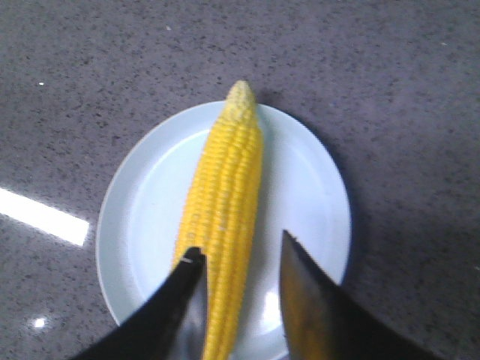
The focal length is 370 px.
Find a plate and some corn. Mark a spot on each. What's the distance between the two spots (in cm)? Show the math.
Plate: at (302, 200), depth ≈ 24.2 cm
Corn: at (219, 217), depth ≈ 21.6 cm
Gap in the image plane ≈ 5.4 cm
Depth gap = 24.2 - 21.6 = 2.6 cm
Distance = √(gap in the image plane² + depth gap²) = √(5.4² + 2.6²) = 6.0 cm
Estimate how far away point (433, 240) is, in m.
0.218
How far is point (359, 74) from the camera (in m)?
0.255
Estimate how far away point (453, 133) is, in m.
0.226
